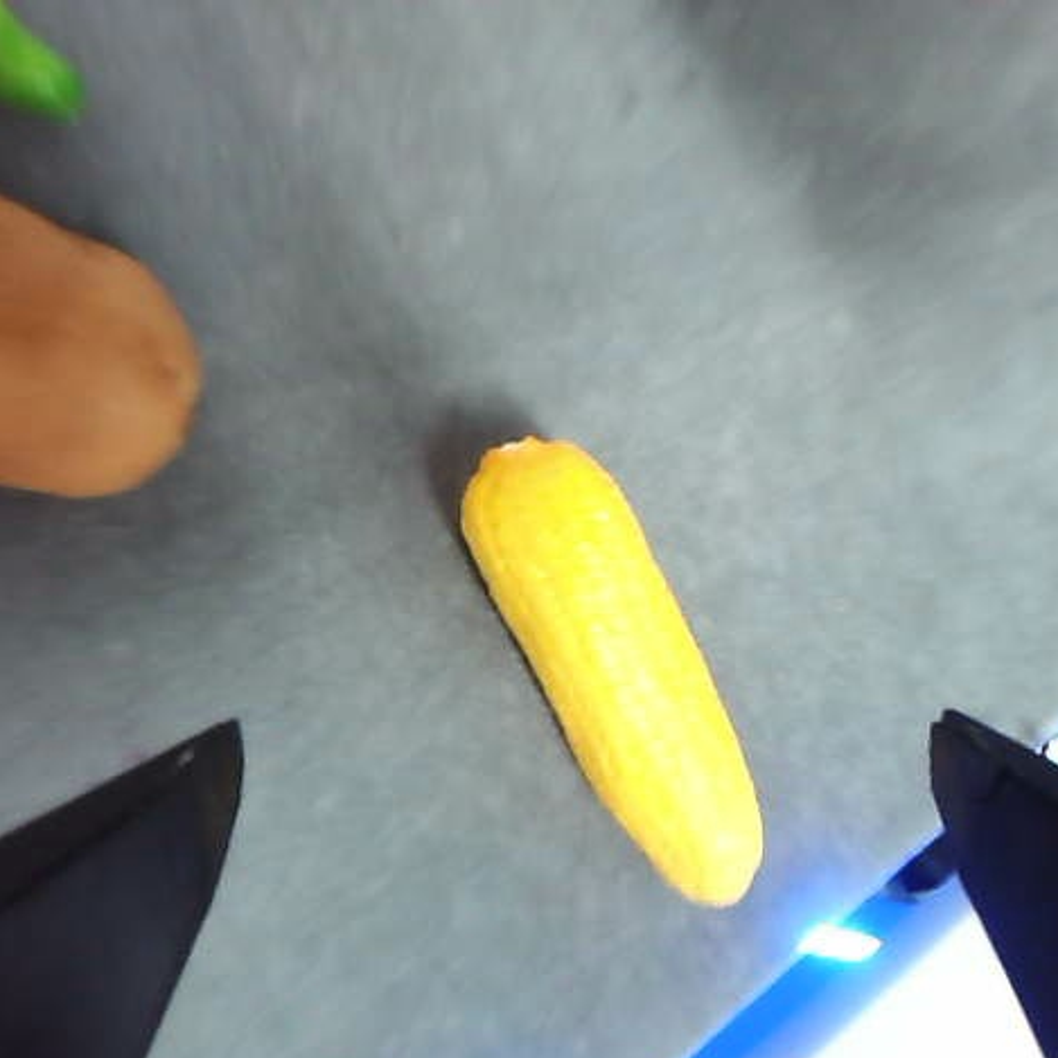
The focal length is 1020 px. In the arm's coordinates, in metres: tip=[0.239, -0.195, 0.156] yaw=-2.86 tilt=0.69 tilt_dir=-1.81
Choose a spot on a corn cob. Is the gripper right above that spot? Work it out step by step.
Corn cob: pixel (607, 664)
Where the gripper would land: (375, 767)
Error right in the image ~ 0.050 m
Error up in the image ~ 0.025 m
Image right, in the arm's axes = (cos(yaw), sin(yaw)) = (cos(-2.86), sin(-2.86)) = (-0.961, -0.278)
Image up, in the arm's axes = (-sin(yaw), cos(yaw)) = (0.278, -0.961)
Move = error right * image right + error up * image up = 0.050 * (-0.961, -0.278) + 0.025 * (0.278, -0.961) = (-0.041, -0.038) m
New position = tip + move = (0.239, -0.195) + (-0.041, -0.038) = (0.198, -0.233) m
Length of the move = sqrt((-0.041)**2 + (-0.038)**2) = 0.056 m
Lined up (within 0.02 m)? 0.056 >= 0.02, so no
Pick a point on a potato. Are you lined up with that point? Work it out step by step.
Potato: pixel (10, 339)
Where the gripper would land: (375, 767)
Error right in the image ~ -0.084 m
Error up in the image ~ 0.080 m
Image right, in the arm's axes = (cos(yaw), sin(yaw)) = (cos(-2.86), sin(-2.86)) = (-0.961, -0.278)
Image up, in the arm's axes = (-sin(yaw), cos(yaw)) = (0.278, -0.961)
Move = error right * image right + error up * image up = -0.084 * (-0.961, -0.278) + 0.080 * (0.278, -0.961) = (0.103, -0.054) m
New position = tip + move = (0.239, -0.195) + (0.103, -0.054) = (0.342, -0.249) m
Length of the move = sqrt(0.103**2 + (-0.054)**2) = 0.116 m
Lined up (within 0.02 m)? 0.116 >= 0.02, so no
